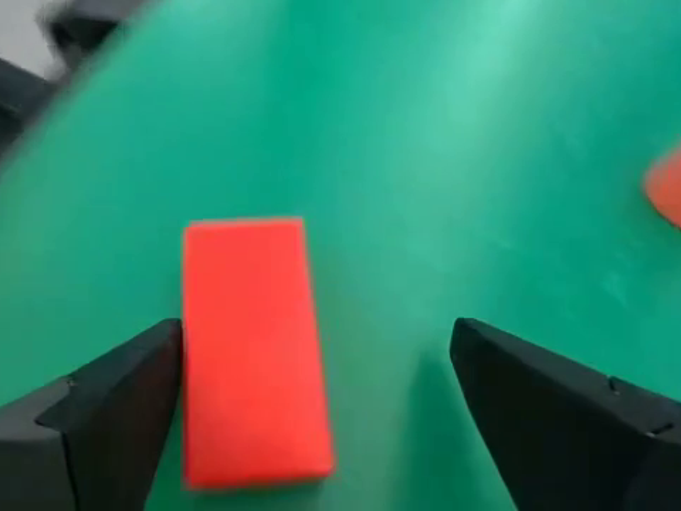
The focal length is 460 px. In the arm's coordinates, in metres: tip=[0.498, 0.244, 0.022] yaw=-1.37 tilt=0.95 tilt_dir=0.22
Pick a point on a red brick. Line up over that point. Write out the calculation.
Red brick: at (248, 348)
Spot straight below the gripper: (319, 335)
Offset right in the picture: about -0.016 m
Offset up in the picture: about -0.008 m
Picture right, in the arm's axes = (cos(yaw), sin(yaw)) = (cos(-1.37), sin(-1.37)) = (0.199, -0.980)
Picture up, in the arm's axes = (-sin(yaw), cos(yaw)) = (0.980, 0.199)
Move = offset right * picture right + offset up * picture up = -0.016 * (0.199, -0.980) + (-0.008) * (0.980, 0.199) = (-0.011, 0.014) m
Goal = tip + move = (0.498, 0.244) + (-0.011, 0.014) = (0.487, 0.258) m
Distance to move = sqrt((-0.011)^2 + 0.014^2) = 0.018 m
Lined up already (within 0.02 m)? 0.018 < 0.02, so yes
